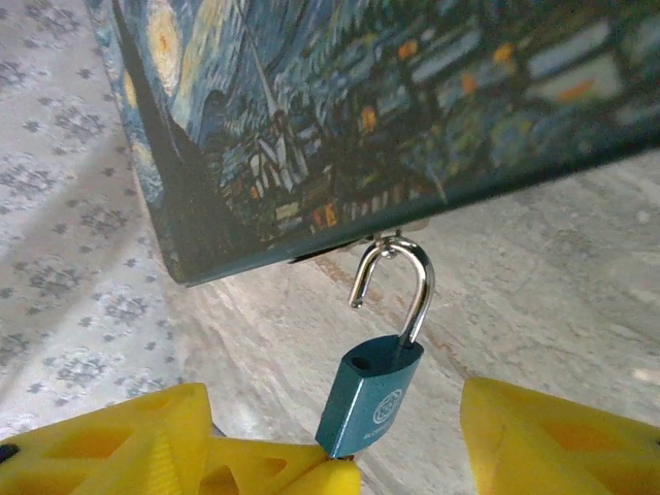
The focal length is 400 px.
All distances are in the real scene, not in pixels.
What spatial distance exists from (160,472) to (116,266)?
484 millimetres

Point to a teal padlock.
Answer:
[371, 397]

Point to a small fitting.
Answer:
(386,243)

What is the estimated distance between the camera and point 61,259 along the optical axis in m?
0.458

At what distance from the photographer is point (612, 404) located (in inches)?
4.31

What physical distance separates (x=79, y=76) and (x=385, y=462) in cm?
50.3

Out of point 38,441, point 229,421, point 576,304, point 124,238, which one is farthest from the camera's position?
point 124,238

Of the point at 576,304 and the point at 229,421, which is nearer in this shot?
the point at 576,304

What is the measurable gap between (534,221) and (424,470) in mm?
127

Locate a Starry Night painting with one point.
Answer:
(340,113)

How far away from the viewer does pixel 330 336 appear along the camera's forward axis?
213mm

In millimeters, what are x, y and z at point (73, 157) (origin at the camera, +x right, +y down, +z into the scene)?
(-297, -103, 458)

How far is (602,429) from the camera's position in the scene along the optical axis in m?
0.068

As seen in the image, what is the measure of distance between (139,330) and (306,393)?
347mm

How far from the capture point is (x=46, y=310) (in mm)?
450

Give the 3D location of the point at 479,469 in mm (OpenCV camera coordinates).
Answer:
(31, 47, 84)

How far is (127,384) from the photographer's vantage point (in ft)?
1.644

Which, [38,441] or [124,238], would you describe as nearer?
[38,441]

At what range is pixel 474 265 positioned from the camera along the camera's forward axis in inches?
5.25

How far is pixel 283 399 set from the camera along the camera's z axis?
0.280 metres
